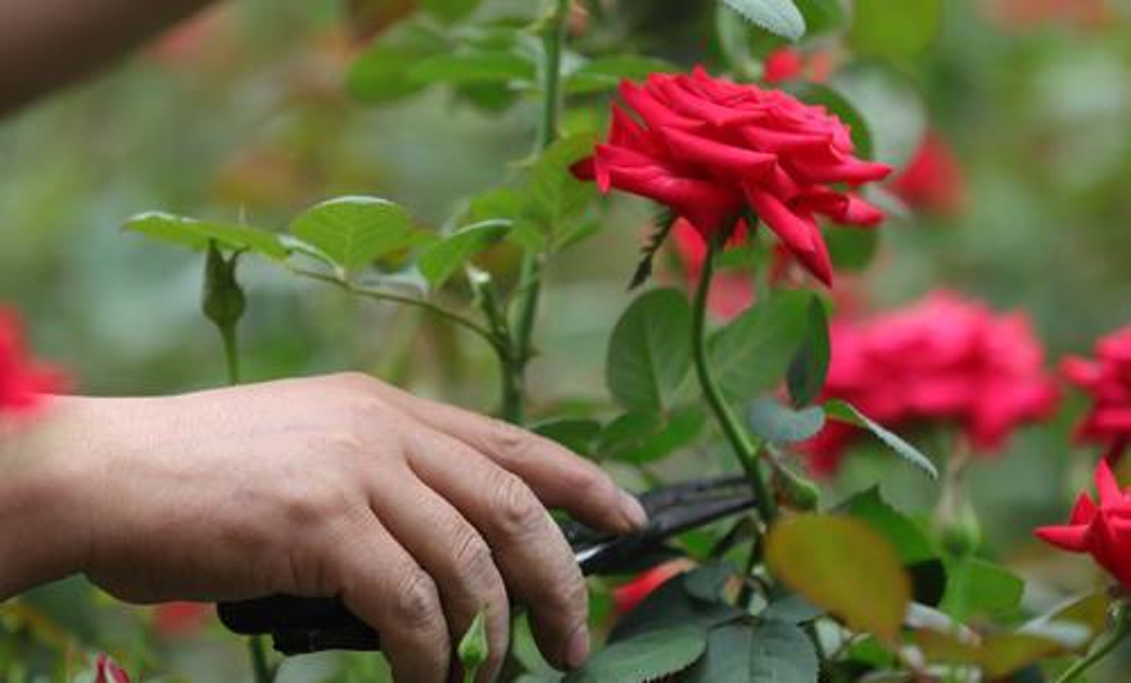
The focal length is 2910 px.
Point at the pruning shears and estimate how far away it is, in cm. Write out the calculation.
Position in the image: (584, 541)
Edge pixels: (236, 632), (752, 500)
Apparent size = √((752 − 236)² + (632 − 500)²) = 533 px
Real size ≈ 16.9 cm
Depth = focal length × real size / apparent size = 2910 × 16.9 / 533 = 92.3 cm
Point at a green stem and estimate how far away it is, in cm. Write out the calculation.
Position in the image: (718, 399)
Edge pixels: (709, 240), (765, 523)
Apparent size = √((765 − 709)² + (523 − 240)²) = 288 px
Real size ≈ 9.5 cm
Depth = focal length × real size / apparent size = 2910 × 9.5 / 288 = 96.0 cm
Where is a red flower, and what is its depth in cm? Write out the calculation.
Position in the image: (736, 159)
Edge pixels: (611, 125), (883, 215)
Apparent size = √((883 − 611)² + (215 − 125)²) = 287 px
Real size ≈ 8.8 cm
Depth = focal length × real size / apparent size = 2910 × 8.8 / 287 = 89.2 cm
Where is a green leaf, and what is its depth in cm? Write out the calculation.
Position in the image: (206, 234)
Edge pixels: (125, 222), (286, 249)
Apparent size = √((286 − 125)² + (249 − 222)²) = 163 px
Real size ≈ 5.2 cm
Depth = focal length × real size / apparent size = 2910 × 5.2 / 163 = 92.8 cm
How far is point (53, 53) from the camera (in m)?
1.207
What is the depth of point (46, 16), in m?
1.200
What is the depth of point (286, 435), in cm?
85.3
